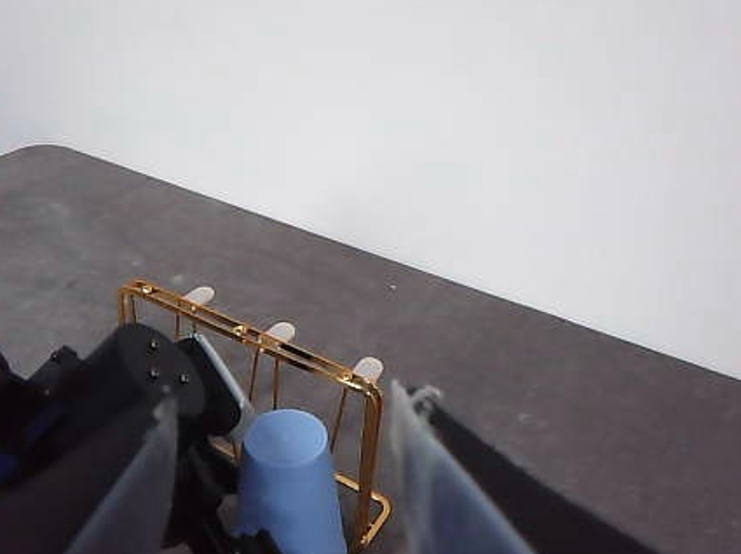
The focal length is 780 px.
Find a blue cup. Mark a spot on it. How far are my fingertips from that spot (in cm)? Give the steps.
Where the fingertips would meet: at (299, 408), depth ≈ 13.4 cm
Blue cup: at (288, 481), depth ≈ 48.2 cm
Ahead = object depth − fingertip depth = 48.2 − 13.4 = 34.8 cm
Right of the fingertips ≈ -0.7 cm
Down from the fingertips ≈ 11.2 cm
Straight-line distance = √(ahead² + right² + down²) = √(34.8² + (-0.7)² + 11.2²) = 36.6 cm
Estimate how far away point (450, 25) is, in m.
0.82
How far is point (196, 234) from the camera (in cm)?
100.9
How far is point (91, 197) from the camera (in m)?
1.07
